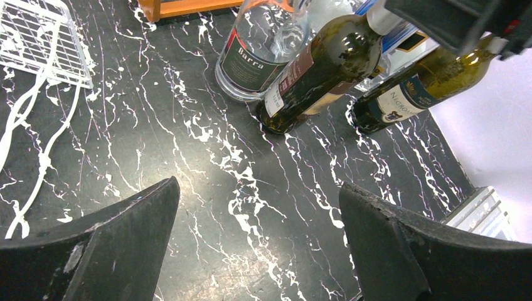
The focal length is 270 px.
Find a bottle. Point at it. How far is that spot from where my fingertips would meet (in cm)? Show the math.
Where the fingertips would meet: at (256, 185), depth ≈ 14.9 cm
Bottle: at (337, 61), depth ≈ 27.9 cm
Forward = object depth − fingertip depth = 27.9 − 14.9 = 13.0 cm
Right of the fingertips ≈ 8.1 cm
Down from the fingertips ≈ -11.3 cm
Total distance = √(forward² + right² + down²) = √(13.0² + 8.1² + (-11.3)²) = 19.0 cm
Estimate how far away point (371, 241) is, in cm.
10.6
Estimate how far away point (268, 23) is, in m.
0.310
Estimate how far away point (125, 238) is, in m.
0.093
